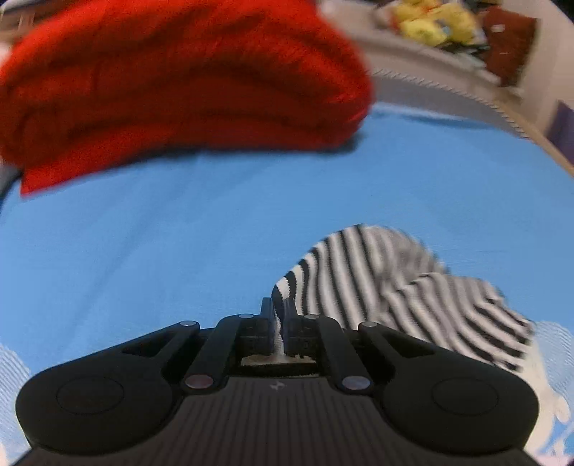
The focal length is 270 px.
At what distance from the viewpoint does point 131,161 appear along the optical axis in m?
0.32

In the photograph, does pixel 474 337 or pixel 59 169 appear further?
pixel 59 169

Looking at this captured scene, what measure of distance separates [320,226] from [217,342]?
195 mm

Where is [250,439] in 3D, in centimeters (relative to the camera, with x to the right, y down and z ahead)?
(-0.6, 3.9, 4.1)

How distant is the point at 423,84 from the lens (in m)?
0.66

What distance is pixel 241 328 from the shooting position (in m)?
0.10

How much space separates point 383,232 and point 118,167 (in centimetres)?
33.7

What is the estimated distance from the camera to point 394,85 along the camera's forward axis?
0.59m

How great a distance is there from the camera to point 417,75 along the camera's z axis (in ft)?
2.18

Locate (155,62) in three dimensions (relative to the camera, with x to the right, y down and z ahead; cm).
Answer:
(-11.7, -16.5, 18.8)

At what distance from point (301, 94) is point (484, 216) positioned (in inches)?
11.17

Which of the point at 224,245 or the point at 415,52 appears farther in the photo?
the point at 415,52

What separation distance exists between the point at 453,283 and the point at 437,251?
0.07m

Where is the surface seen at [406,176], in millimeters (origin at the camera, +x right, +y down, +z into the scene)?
(169, -85, 323)

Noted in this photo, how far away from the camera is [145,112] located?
0.790 feet

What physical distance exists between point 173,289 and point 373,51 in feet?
2.68

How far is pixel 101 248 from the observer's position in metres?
0.23

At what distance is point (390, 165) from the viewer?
336mm

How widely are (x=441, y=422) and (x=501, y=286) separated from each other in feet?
0.90

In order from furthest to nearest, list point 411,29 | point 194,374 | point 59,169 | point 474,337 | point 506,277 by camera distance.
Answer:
point 411,29, point 59,169, point 506,277, point 474,337, point 194,374

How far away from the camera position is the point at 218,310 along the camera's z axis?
0.20m

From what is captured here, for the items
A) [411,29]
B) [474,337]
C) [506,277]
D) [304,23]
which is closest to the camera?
[474,337]
